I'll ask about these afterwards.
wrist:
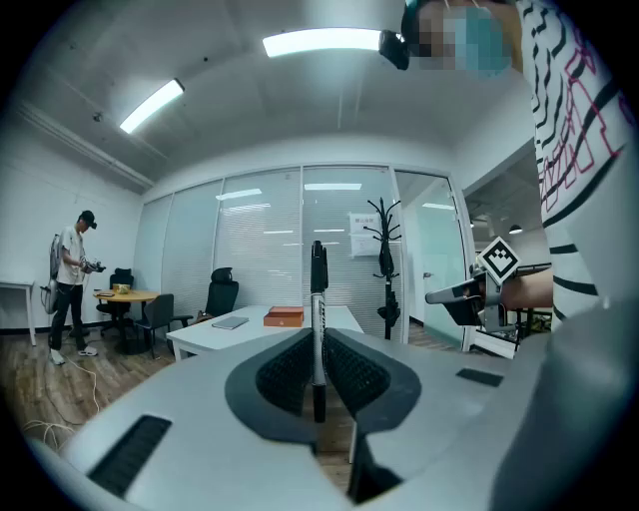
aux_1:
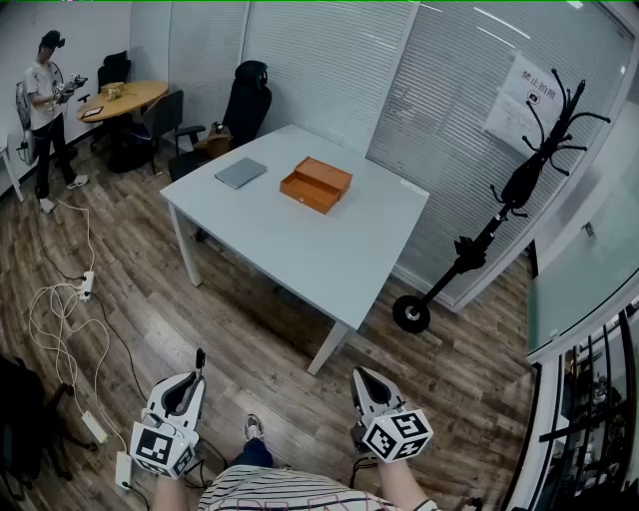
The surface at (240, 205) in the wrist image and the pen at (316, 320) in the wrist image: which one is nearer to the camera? pen at (316, 320) in the wrist image
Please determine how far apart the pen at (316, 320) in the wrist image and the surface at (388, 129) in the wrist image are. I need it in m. 2.75
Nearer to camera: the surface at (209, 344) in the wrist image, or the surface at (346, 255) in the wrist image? surface at (209, 344) in the wrist image
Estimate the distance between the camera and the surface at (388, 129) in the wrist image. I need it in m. 1.74
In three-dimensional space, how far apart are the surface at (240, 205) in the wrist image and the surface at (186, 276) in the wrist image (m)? 1.17
